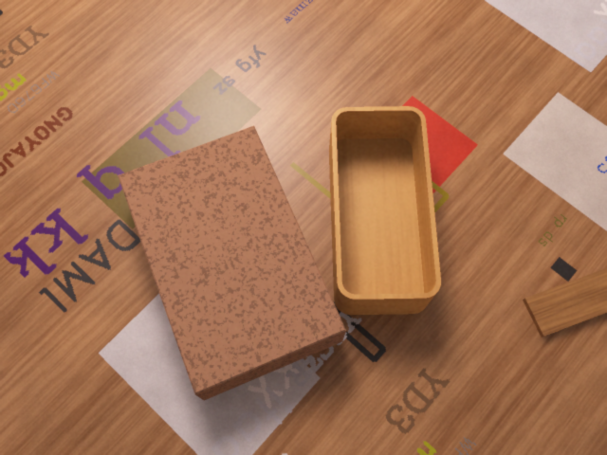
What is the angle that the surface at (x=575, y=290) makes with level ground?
0°
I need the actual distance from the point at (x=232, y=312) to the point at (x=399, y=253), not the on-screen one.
0.11m
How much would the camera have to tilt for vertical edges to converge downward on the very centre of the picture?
21°
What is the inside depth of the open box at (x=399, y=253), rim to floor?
0.04m
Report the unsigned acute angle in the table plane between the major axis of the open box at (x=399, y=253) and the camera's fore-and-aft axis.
1°
